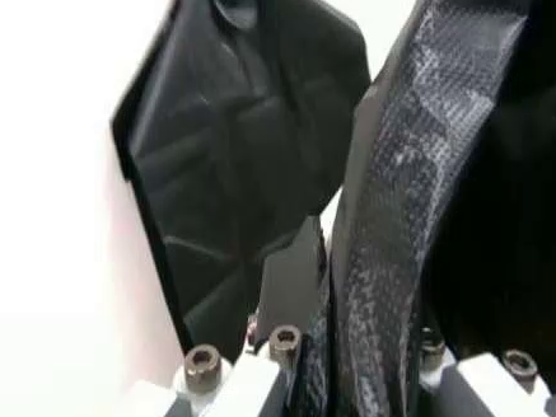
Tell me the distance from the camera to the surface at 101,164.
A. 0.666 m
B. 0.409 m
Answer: B. 0.409 m
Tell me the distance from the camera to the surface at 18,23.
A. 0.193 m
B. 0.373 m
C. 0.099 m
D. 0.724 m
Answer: B. 0.373 m
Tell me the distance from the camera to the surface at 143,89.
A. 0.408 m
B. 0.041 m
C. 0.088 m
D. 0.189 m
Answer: A. 0.408 m
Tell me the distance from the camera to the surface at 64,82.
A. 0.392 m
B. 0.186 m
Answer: A. 0.392 m
